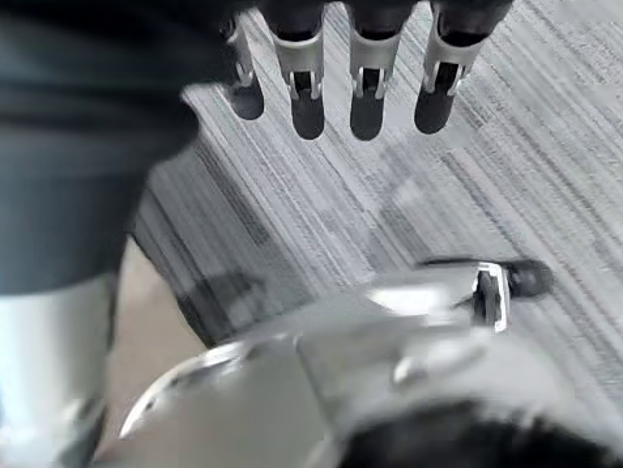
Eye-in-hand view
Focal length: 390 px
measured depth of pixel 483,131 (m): 0.555
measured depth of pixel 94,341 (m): 0.069
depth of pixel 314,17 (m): 0.112
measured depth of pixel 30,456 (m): 0.082
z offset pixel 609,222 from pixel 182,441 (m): 0.382
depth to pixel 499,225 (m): 0.544
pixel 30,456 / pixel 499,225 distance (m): 0.566
